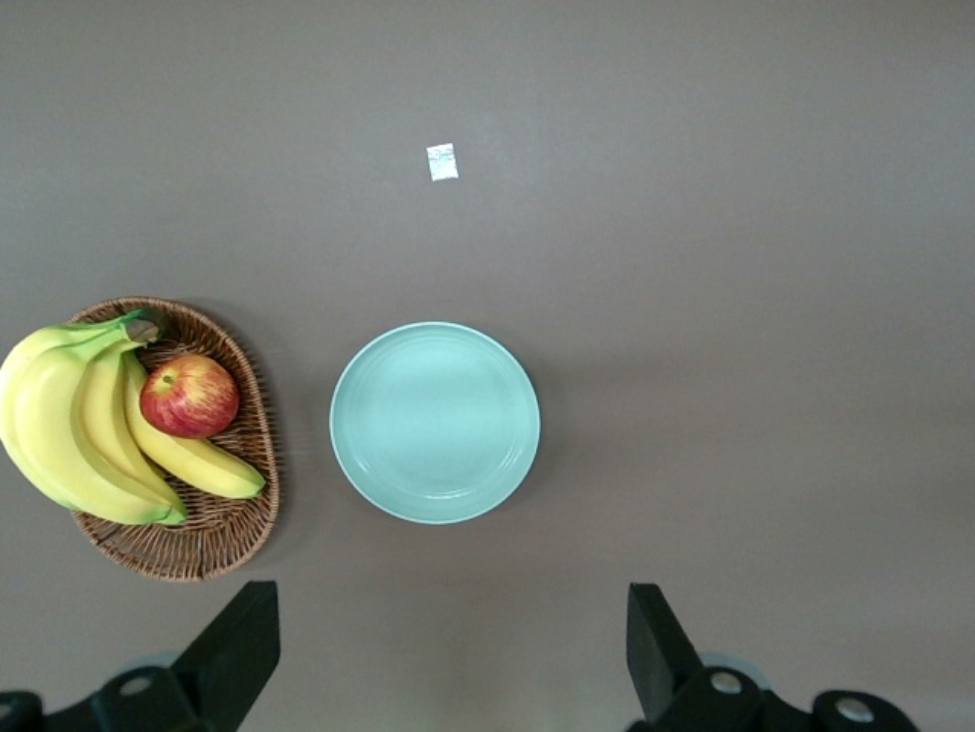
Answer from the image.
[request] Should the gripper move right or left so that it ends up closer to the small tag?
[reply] left
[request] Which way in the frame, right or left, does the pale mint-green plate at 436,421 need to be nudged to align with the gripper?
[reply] right
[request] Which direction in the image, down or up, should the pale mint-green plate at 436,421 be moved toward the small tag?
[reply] up
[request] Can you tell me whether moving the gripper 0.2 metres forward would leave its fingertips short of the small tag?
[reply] Yep.
